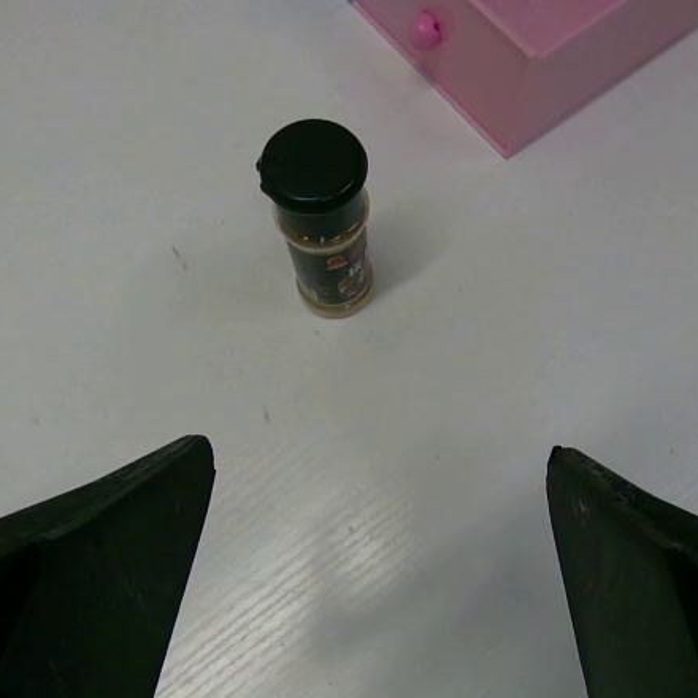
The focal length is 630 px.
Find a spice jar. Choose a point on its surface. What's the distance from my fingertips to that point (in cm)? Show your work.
Where the fingertips would meet: at (375, 456), depth ≈ 14.9 cm
Spice jar: at (314, 165), depth ≈ 23.0 cm
Ahead = object depth − fingertip depth = 23.0 − 14.9 = 8.1 cm
Right of the fingertips ≈ -2.6 cm
Down from the fingertips ≈ -9.8 cm
Straight-line distance = √(ahead² + right² + down²) = √(8.1² + (-2.6)² + (-9.8)²) = 13.0 cm
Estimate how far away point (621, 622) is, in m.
0.101
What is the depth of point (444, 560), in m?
0.287
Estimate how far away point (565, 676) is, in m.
0.273
